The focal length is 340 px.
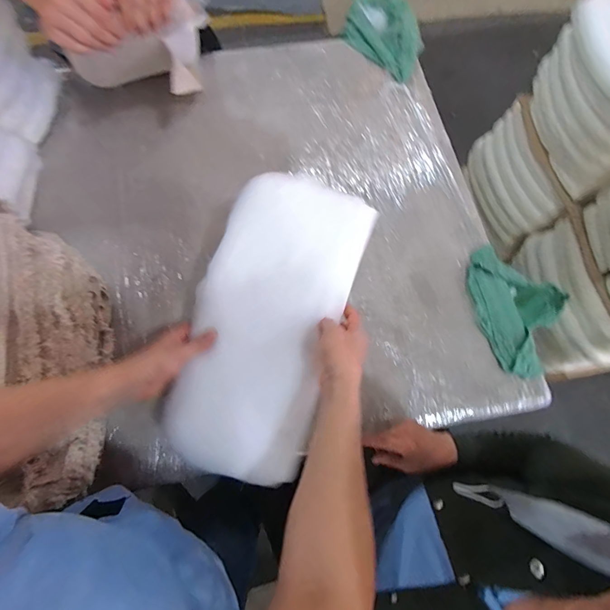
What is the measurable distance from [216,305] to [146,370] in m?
0.137

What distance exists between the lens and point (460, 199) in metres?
0.774

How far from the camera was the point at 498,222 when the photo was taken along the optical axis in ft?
4.429

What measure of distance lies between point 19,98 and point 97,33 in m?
0.343

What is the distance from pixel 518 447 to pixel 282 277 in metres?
0.507

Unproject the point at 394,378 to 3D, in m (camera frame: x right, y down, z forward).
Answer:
(0.167, 0.137, 0.631)

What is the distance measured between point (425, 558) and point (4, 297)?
0.659 metres

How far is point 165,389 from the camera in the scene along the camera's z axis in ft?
1.678

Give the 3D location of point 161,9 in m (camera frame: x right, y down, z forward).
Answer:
(-0.216, -0.445, 0.513)

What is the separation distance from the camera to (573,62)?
949mm

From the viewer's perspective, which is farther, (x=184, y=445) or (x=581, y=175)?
(x=581, y=175)

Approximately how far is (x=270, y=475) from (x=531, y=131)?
134.4 cm

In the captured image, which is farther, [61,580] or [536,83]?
[536,83]

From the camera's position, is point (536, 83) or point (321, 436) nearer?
point (321, 436)

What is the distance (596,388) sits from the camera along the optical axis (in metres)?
1.501

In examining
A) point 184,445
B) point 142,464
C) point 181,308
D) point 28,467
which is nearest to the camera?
point 28,467

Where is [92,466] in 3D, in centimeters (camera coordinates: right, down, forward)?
(-29.2, 22.2, 46.6)

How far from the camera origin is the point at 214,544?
54.1cm

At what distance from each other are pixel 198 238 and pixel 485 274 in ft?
1.972

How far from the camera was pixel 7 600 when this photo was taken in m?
0.207

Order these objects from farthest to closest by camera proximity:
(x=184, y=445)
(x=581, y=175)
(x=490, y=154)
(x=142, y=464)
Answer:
(x=490, y=154)
(x=581, y=175)
(x=142, y=464)
(x=184, y=445)

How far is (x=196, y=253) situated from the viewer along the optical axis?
70.8 cm

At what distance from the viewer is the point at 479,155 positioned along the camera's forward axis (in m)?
1.406
